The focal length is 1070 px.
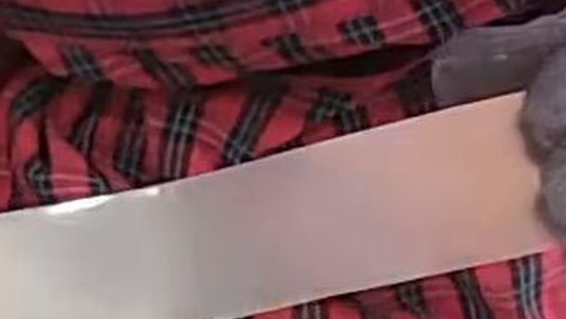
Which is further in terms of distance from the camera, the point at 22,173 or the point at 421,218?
the point at 22,173

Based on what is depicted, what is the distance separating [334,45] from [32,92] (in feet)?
0.33

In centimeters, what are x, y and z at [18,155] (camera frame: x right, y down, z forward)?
(-7.7, -0.1, 31.9)

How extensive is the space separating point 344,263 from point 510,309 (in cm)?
12.8

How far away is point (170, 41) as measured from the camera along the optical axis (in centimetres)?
29.1

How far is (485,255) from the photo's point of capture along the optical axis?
205mm

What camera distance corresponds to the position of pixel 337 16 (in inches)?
11.08

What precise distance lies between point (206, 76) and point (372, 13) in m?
0.05

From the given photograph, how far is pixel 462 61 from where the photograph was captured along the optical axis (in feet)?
0.69

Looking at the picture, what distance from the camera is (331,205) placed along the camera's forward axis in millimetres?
210

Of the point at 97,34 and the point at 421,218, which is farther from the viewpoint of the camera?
the point at 97,34

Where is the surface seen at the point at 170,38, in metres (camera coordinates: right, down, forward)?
(-0.030, -0.032, 0.290)

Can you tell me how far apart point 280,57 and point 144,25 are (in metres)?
0.04

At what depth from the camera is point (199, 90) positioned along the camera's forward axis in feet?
1.05

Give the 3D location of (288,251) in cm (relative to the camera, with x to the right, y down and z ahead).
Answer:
(0.1, 1.8, 20.8)

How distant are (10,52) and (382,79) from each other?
0.13 m

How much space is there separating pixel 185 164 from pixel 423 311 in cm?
8.4

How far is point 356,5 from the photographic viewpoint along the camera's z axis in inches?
11.02

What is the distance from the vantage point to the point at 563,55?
192 mm

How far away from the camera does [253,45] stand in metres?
0.29
